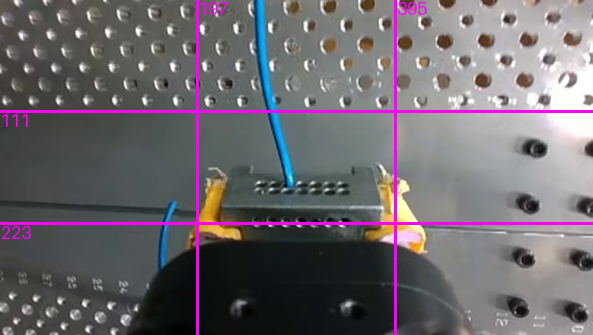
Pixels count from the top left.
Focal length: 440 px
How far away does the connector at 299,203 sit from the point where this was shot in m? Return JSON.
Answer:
{"estimate_m": 0.117}
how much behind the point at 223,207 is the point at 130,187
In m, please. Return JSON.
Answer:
{"estimate_m": 0.191}
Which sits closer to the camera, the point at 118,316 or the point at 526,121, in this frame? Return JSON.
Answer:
{"estimate": "point at 526,121"}
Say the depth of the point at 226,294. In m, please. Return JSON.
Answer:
{"estimate_m": 0.076}
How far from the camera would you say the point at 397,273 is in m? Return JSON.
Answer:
{"estimate_m": 0.081}
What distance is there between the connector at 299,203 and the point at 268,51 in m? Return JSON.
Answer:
{"estimate_m": 0.173}
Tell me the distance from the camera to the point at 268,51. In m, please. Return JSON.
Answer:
{"estimate_m": 0.270}
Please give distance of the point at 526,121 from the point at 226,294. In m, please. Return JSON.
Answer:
{"estimate_m": 0.223}
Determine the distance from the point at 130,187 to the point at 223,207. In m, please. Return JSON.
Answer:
{"estimate_m": 0.214}
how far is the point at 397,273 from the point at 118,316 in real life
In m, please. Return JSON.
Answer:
{"estimate_m": 0.309}
